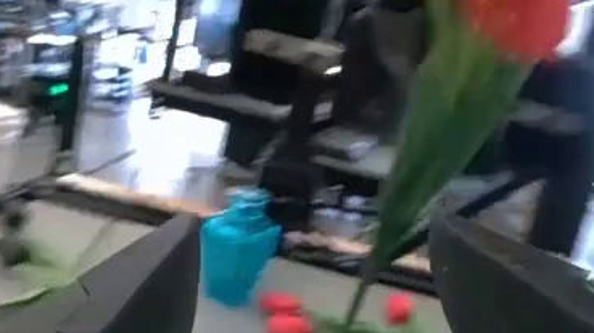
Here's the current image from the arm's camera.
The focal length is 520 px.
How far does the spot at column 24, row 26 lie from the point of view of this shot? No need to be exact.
That's 163 in.
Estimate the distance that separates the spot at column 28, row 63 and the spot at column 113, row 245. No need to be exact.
Looks like 169 in.
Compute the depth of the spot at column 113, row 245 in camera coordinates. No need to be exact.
About 26 in.
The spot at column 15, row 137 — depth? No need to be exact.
Around 91 in.
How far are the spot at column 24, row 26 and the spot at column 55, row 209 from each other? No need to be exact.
approx 162 in
